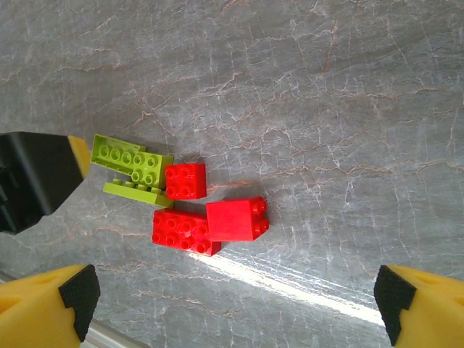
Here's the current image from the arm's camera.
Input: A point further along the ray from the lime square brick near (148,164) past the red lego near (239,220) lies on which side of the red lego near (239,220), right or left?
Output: Right.
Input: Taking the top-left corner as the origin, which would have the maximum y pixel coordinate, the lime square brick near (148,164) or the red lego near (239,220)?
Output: The red lego.
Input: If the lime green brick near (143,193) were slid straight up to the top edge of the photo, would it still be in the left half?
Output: Yes.
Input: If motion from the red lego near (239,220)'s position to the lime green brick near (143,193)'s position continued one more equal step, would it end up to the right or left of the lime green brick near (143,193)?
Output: Left.
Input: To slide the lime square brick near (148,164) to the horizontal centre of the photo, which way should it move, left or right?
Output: Right.
